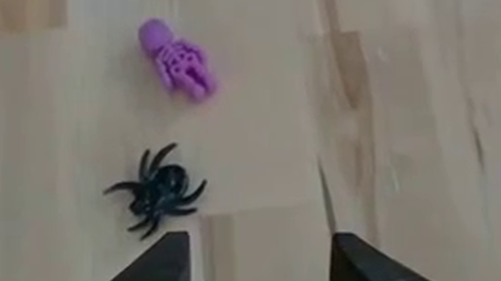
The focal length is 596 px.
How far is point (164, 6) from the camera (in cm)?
23.0
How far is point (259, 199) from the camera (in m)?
0.205
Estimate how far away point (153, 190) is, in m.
0.206
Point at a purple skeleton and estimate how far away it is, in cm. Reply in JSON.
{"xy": [179, 59], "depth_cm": 21.1}
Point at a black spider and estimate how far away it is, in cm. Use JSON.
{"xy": [152, 192], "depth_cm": 20.5}
